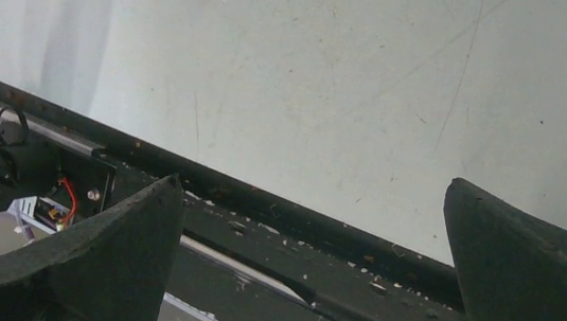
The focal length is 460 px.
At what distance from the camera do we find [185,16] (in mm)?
495

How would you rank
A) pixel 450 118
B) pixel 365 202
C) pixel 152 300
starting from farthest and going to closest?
pixel 365 202, pixel 450 118, pixel 152 300

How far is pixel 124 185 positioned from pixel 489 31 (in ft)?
1.382

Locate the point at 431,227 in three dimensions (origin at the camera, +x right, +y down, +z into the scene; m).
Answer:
(0.132, 0.059, 0.399)

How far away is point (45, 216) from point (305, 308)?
369 mm

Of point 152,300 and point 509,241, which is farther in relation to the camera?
point 152,300

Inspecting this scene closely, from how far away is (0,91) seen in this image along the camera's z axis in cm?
65.4

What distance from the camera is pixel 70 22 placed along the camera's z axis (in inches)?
22.48

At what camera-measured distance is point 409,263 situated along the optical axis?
42.0 centimetres

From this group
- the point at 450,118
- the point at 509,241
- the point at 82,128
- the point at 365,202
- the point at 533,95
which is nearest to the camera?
the point at 509,241

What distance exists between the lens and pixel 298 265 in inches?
17.99

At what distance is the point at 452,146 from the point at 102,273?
34.3 cm

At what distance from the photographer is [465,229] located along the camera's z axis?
126 mm

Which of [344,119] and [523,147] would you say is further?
[344,119]

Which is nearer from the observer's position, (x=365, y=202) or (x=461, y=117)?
(x=461, y=117)

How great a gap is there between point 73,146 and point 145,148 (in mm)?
105

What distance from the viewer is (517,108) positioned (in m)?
0.360

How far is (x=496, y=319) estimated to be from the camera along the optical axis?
0.345ft

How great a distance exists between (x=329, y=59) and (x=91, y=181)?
0.325 metres

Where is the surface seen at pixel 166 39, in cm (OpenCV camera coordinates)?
(-12.8, -13.4, 50.9)

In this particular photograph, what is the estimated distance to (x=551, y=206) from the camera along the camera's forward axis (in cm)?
35.5

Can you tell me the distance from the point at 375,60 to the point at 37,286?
37.2cm

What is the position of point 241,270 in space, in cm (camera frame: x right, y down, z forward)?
(-4.3, 11.4, 48.6)
